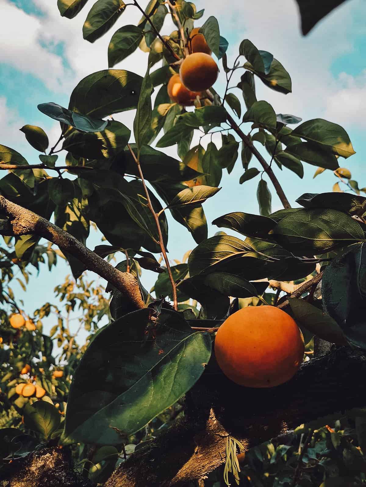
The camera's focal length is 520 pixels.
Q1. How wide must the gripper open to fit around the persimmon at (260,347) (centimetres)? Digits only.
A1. 6.9

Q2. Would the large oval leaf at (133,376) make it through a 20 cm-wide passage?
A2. Yes.

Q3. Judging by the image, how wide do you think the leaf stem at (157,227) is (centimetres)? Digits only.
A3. 0.3

